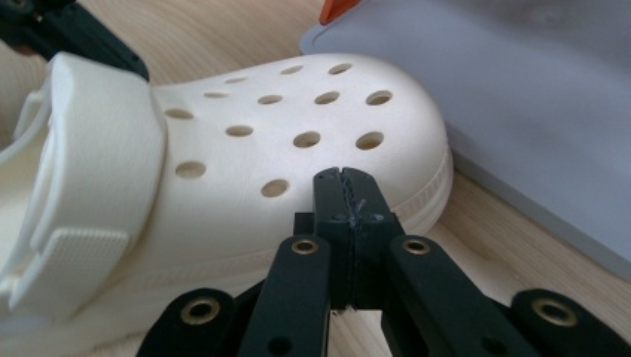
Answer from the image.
### Length of the straight line joining the clog at (246, 149) and point (404, 97)? Round it.
7 cm

### In this image, is the clog at (246, 149) over 9 cm away from the camera?
yes

### I need to know which is nearer the camera, point (109, 223) or point (469, 243).
point (109, 223)

### Need depth of point (596, 258) from the camera. Round it.
14 cm

### Estimate, in the real 3D scene, the distance from point (560, 267) to point (162, 253). Round it.
16 cm

